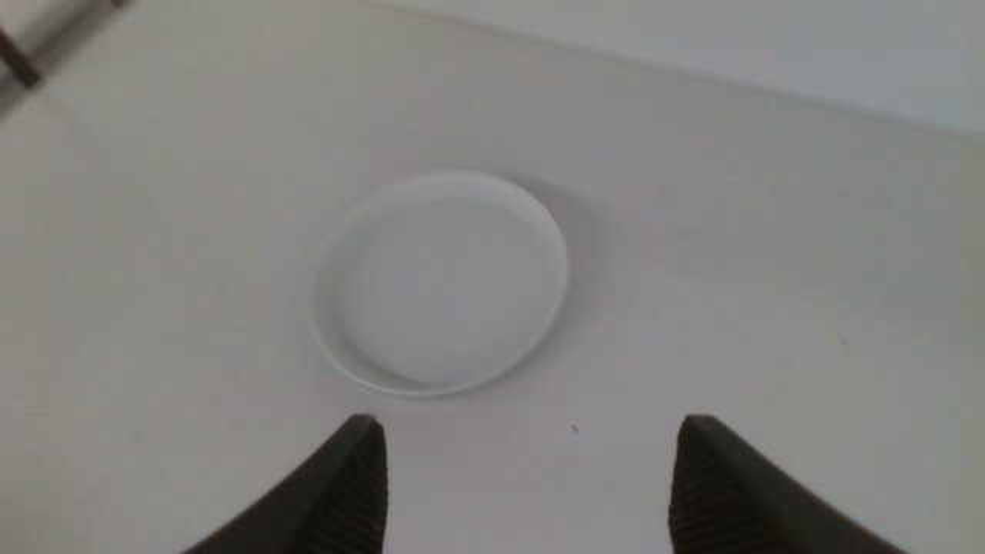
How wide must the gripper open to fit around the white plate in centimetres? Close to 18.4 cm.
